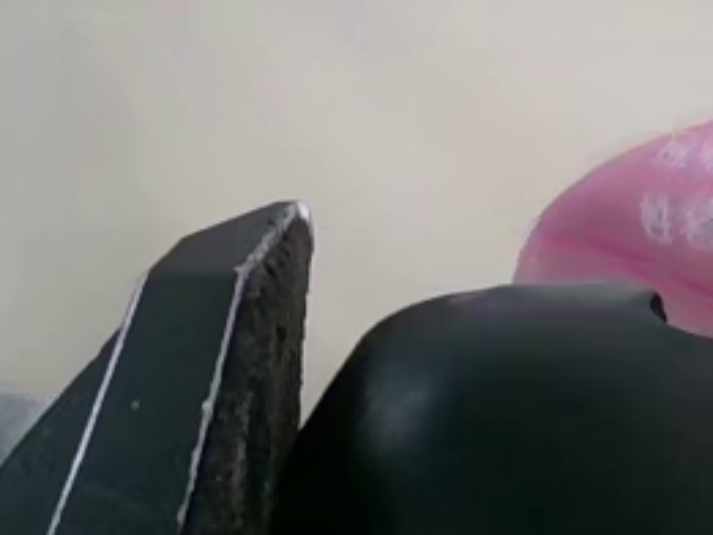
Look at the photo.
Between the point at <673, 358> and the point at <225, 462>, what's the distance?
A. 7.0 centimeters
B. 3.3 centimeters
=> B
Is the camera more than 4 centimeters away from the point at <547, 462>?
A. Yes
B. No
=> A
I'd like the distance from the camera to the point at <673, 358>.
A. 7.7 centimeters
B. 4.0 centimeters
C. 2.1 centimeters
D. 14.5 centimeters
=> A
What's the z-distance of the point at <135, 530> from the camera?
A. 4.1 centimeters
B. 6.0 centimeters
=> B
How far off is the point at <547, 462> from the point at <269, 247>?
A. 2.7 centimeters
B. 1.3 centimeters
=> A
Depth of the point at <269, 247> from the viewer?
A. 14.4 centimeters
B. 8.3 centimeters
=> B
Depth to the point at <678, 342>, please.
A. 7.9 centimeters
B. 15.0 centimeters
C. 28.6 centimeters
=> A
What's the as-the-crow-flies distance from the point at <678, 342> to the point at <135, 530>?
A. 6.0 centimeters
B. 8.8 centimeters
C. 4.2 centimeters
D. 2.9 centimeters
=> C
